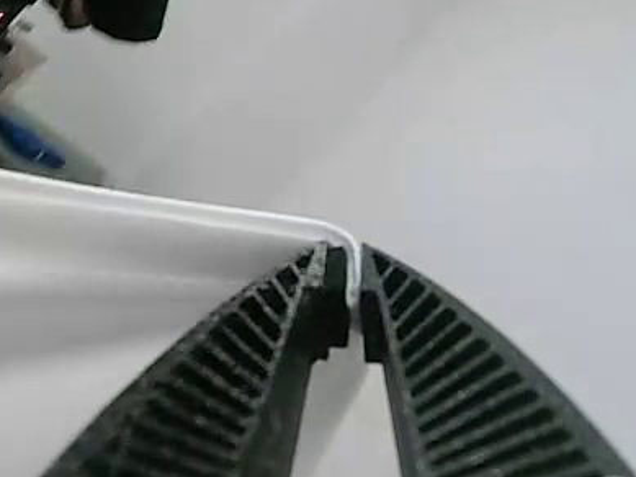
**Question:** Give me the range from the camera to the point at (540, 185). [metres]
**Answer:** 0.861 metres

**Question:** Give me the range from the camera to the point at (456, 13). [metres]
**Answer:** 1.221 metres

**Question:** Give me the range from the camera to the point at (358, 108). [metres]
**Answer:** 1.231 metres

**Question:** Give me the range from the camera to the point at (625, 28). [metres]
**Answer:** 0.928 metres

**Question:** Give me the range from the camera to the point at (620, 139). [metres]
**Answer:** 0.822 metres

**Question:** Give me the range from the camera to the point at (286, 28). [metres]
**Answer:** 1.565 metres

